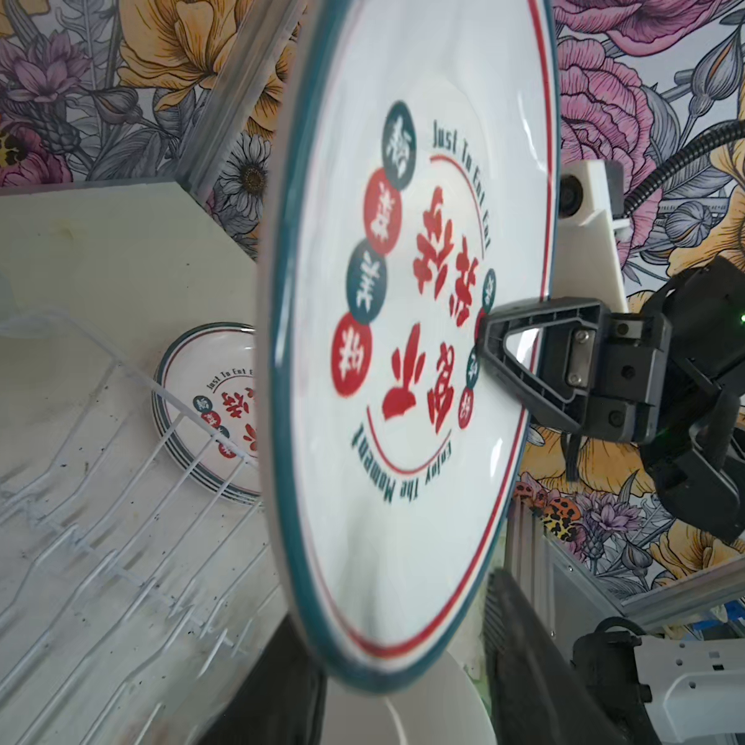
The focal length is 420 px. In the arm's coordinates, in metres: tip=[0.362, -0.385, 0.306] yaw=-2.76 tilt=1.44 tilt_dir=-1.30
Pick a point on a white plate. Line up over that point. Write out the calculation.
White plate: at (416, 169)
Going straight down, the gripper lands at: (386, 614)
Gap right in the image ~ -0.042 m (measured in the arm's xy plane; from this camera angle, the point appears right of the landing spot)
Gap up in the image ~ 0.067 m
Image right, in the arm's axes = (cos(yaw), sin(yaw)) = (cos(-2.76), sin(-2.76)) = (-0.928, -0.372)
Image up, in the arm's axes = (-sin(yaw), cos(yaw)) = (0.372, -0.928)
Move = gap right * image right + gap up * image up = -0.042 * (-0.928, -0.372) + 0.067 * (0.372, -0.928) = (0.064, -0.047) m
Target = tip + move = (0.362, -0.385) + (0.064, -0.047) = (0.426, -0.432) m
Distance to move = sqrt(0.064**2 + (-0.047)**2) = 0.079 m
Lined up to begin with (within 0.02 m)? 0.079 >= 0.02, so no
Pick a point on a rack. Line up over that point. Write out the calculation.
Rack: at (56, 598)
Going straight down, the gripper lands at: (386, 614)
Gap right in the image ~ -0.062 m
Gap up in the image ~ 0.091 m
Image right, in the arm's axes = (cos(yaw), sin(yaw)) = (cos(-2.76), sin(-2.76)) = (-0.928, -0.372)
Image up, in the arm's axes = (-sin(yaw), cos(yaw)) = (0.372, -0.928)
Move = gap right * image right + gap up * image up = -0.062 * (-0.928, -0.372) + 0.091 * (0.372, -0.928) = (0.091, -0.061) m
Target = tip + move = (0.362, -0.385) + (0.091, -0.061) = (0.453, -0.446) m
Distance to move = sqrt(0.091**2 + (-0.061)**2) = 0.110 m
Lined up to begin with (within 0.02 m)? 0.110 >= 0.02, so no
